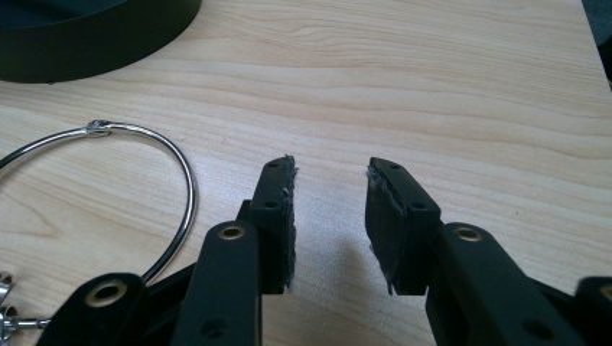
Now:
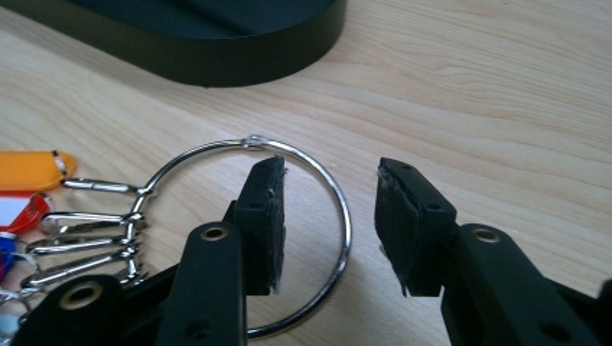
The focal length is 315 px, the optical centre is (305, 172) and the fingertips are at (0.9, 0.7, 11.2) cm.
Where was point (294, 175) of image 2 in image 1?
[142, 153]
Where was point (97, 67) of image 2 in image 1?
out of view
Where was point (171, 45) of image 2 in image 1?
out of view
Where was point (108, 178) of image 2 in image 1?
out of view
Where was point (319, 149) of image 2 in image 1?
[169, 124]
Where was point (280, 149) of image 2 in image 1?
[128, 130]
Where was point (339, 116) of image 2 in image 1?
[192, 89]
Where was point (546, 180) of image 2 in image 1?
[392, 116]
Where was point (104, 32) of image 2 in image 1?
out of view
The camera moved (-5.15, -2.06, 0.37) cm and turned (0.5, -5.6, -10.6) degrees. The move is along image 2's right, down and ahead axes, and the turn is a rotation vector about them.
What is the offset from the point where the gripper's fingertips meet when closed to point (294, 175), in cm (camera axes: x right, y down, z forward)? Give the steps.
Same point in image 1: (142, 153)
Lens distortion: small
Corrected for the turn = (142, 153) rotated by (-0.5, 5.6, 10.6) degrees = (185, 131)
Shift in x = 185 - 294 = -109 px
Pixels from centre = 185 - 305 = -120 px
Depth = (focal length * move right - pixels from centre * move ahead) / shift = (315 * (-5.15) - (-120) * 0.37) / (-109) = (-1622.25 - (-44.4)) / (-109) = -1577.85 / (-109) = 14.5 cm
Right of the camera = (x - centre x) * depth / focal length = (294 - 305) * 14.5 / 315 = -0.5 cm
Down from the camera = (y - centre y) * depth / focal length = (175 - 172) * 14.5 / 315 = 0.1 cm
From the fingertips = (right, down, depth) - fingertips = (-0.5, 0.1, 14.5) - (0.9, 0.7, 11.2) = (-1.4, -0.6, 3.3) cm
Between the fingers? no
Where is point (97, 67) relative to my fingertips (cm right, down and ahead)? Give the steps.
Same point in image 1: out of view, so can't triangulate
Depth ≈ 18.0 cm
Right of the camera ≈ -12.0 cm
Down from the camera ≈ -6.1 cm
From the fingertips = (right, down, depth) - fingertips = (-12.0, -6.1, 18.0) - (0.9, 0.7, 11.2) = (-12.9, -6.8, 6.8) cm
Between the fingers? no
